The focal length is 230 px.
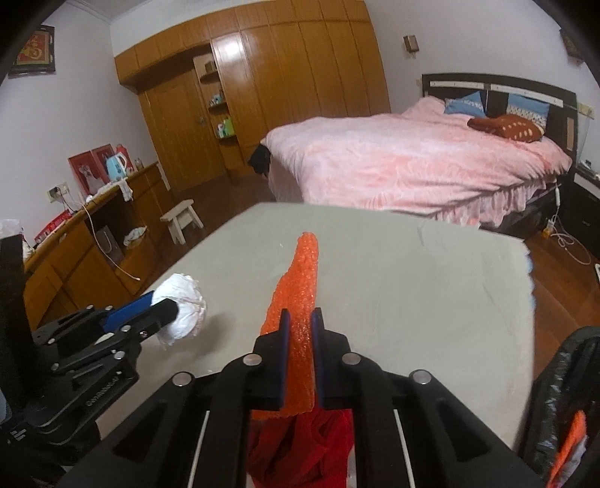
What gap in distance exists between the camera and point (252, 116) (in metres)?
2.543

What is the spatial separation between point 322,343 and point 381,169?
0.593 meters

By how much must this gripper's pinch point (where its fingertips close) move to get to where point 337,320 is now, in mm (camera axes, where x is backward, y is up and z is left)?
(-107, -31, -39)

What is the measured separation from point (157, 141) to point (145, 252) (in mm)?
2576

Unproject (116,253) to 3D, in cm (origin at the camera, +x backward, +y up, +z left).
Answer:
(-108.3, 2.0, 112.1)

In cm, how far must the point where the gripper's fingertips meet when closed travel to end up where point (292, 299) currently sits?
1.4

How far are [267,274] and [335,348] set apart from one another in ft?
0.801

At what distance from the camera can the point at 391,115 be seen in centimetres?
172.8

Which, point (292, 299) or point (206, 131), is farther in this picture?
point (206, 131)

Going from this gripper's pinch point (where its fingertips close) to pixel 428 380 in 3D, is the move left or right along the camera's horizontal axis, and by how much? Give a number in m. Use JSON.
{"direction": "right", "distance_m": 0.043}

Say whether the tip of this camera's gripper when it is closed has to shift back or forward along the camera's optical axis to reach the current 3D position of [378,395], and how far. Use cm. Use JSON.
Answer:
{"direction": "back", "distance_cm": 7.1}

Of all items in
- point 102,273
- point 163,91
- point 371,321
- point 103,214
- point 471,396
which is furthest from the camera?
point 163,91

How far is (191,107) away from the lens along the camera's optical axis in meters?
2.665

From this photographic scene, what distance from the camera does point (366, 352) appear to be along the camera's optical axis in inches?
7.78

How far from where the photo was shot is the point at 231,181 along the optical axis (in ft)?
9.802

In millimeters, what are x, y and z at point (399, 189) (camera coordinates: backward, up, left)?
(-538, 171, -255)

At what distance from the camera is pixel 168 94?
2433 millimetres

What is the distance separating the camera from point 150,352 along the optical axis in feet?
0.800

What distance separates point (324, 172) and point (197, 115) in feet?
10.870

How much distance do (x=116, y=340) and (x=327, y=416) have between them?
6.06 inches

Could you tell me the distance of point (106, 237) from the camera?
3.298 ft

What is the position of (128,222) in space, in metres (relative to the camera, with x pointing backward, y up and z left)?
(-1.344, 0.254, 1.272)

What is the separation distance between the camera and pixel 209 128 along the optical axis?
2922 mm

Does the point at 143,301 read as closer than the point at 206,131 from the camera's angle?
Yes

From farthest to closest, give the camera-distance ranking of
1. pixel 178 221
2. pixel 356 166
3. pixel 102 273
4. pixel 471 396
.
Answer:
pixel 178 221 > pixel 102 273 > pixel 356 166 > pixel 471 396

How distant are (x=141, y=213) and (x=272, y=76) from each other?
232.5 cm

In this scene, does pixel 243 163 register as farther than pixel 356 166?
Yes
